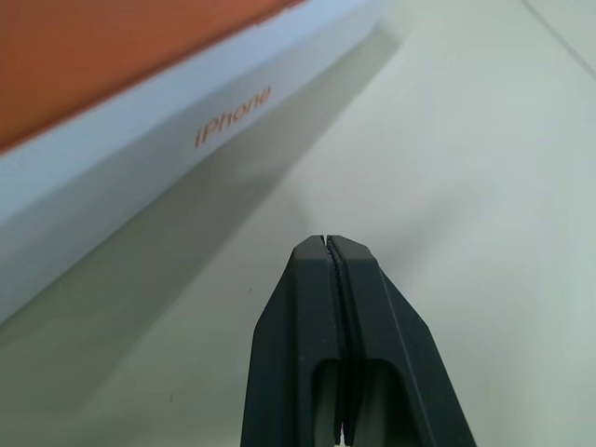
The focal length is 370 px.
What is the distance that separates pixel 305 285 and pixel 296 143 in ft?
0.284

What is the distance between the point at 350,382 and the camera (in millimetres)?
61

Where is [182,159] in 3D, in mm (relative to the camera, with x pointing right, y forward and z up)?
(-31, 103, 18)

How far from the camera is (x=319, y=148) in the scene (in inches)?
5.81

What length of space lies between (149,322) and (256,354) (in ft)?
0.182

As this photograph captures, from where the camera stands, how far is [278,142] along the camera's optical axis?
0.141m

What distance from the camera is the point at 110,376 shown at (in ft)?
0.319

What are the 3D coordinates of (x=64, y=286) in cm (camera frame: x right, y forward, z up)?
(-6.1, 9.7, -1.7)

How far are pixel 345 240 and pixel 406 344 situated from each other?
0.104 ft

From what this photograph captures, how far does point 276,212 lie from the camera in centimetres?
13.1

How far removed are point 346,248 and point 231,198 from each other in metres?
0.057

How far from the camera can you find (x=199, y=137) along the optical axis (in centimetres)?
10.4

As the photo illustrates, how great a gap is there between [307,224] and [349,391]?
0.252 feet

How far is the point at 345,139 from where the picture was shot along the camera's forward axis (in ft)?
0.504

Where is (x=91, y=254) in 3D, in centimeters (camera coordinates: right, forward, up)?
(-5.5, 10.0, -0.9)

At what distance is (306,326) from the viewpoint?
0.202ft

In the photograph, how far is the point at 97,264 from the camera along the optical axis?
0.101 m
